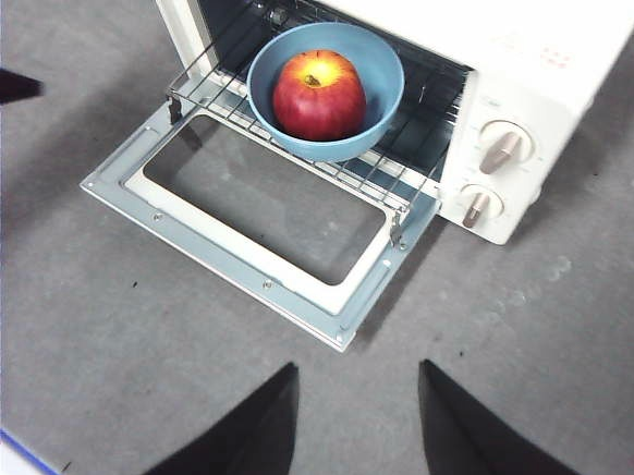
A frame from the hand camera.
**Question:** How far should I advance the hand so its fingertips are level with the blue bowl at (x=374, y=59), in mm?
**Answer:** Looks like 322 millimeters.

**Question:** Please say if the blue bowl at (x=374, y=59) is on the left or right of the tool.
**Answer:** The blue bowl at (x=374, y=59)? right.

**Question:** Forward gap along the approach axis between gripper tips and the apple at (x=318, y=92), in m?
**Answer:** Something like 0.276 meters.

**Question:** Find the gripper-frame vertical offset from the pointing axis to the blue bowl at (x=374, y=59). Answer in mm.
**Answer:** Shift 79 millimeters up.

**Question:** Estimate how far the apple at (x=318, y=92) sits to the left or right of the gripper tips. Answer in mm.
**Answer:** Best guess: 29 millimeters to the left.

